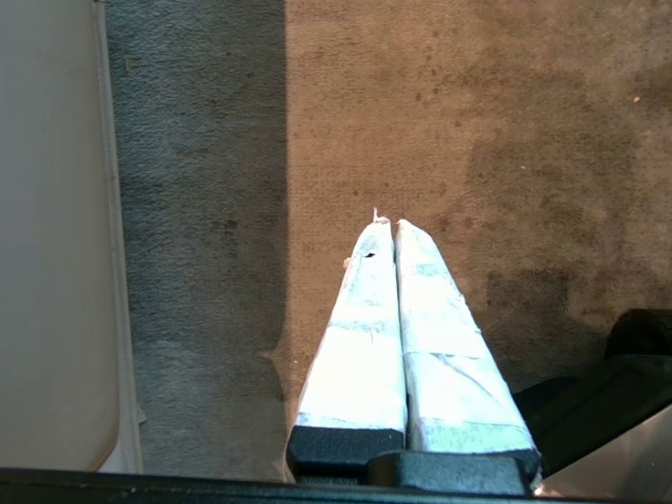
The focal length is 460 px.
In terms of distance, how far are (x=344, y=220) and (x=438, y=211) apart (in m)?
0.115

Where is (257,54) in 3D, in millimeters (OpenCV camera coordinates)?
(-91, -230, 534)

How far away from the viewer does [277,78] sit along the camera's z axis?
53.7 cm

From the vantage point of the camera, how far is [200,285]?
0.586m

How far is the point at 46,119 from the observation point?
0.303 meters

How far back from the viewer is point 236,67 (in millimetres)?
538

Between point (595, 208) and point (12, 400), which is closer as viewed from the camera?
point (12, 400)

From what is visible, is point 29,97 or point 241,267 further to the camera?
point 241,267

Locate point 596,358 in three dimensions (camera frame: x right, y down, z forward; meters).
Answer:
(0.334, 0.136, 0.566)

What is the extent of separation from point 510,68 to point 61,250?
1.593ft

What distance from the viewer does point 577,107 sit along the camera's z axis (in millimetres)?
518

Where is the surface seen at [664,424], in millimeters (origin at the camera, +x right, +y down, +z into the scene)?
(233, 122, 309)

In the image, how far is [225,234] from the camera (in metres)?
0.573

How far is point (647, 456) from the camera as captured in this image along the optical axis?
0.318m

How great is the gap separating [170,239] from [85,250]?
8.83 inches

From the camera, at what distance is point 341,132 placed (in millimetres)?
543

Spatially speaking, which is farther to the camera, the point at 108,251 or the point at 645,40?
the point at 645,40

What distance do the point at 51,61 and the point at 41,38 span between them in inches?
0.61

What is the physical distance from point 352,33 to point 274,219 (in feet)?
0.773

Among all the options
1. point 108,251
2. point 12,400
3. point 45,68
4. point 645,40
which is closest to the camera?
point 12,400

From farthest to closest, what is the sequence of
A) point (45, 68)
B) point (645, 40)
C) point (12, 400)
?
point (645, 40)
point (45, 68)
point (12, 400)

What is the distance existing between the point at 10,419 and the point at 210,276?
32.8cm

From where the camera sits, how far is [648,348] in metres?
0.476
